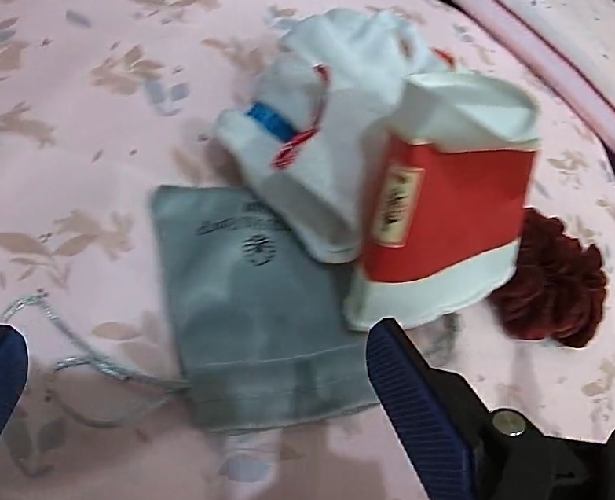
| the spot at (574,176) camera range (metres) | 0.310 |
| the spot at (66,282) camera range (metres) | 0.152 |
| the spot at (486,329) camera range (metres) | 0.216 |
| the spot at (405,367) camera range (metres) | 0.101 |
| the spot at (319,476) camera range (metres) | 0.159 |
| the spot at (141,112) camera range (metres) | 0.193 |
